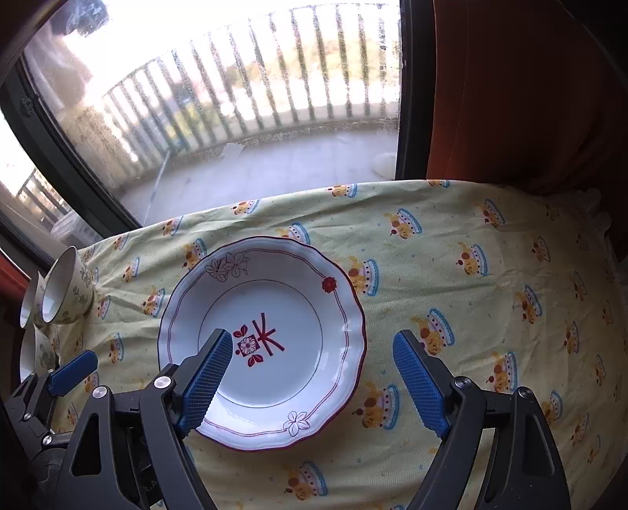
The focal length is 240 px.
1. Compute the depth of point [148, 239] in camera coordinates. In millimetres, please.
286 mm
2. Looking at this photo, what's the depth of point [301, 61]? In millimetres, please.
300 mm
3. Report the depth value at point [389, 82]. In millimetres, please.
313 mm
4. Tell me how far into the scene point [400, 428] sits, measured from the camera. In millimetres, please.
146 mm
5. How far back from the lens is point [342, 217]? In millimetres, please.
247 mm
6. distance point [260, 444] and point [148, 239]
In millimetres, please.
300 mm
